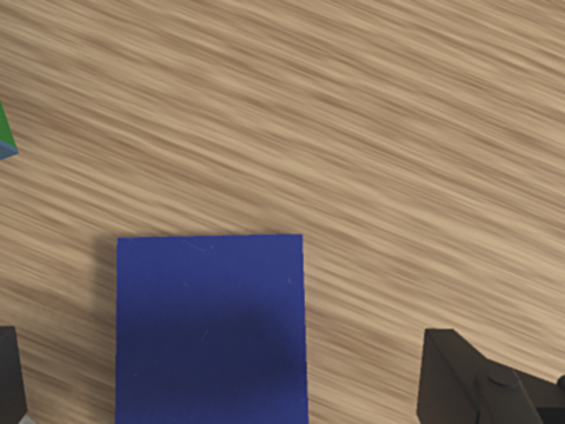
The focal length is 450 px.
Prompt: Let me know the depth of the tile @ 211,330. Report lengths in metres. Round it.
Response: 0.12

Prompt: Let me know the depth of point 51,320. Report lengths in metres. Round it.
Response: 0.12

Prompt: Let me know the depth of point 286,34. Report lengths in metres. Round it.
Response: 0.13

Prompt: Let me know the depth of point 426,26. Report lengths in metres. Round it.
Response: 0.14

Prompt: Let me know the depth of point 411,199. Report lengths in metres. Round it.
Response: 0.13

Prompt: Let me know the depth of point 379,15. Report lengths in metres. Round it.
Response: 0.14

